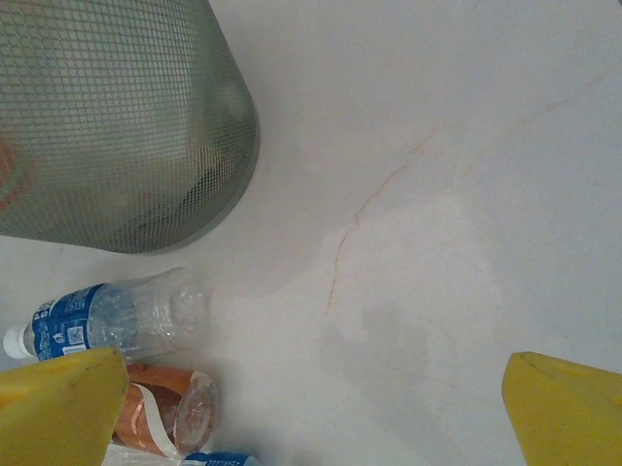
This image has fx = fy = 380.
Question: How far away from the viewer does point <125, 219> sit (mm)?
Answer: around 241mm

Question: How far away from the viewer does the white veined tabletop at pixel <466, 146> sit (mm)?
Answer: around 320mm

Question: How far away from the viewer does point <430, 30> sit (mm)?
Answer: around 349mm

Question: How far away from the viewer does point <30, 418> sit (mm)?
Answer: around 64mm

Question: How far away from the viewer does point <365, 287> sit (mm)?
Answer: around 309mm

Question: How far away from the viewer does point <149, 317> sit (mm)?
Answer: around 276mm

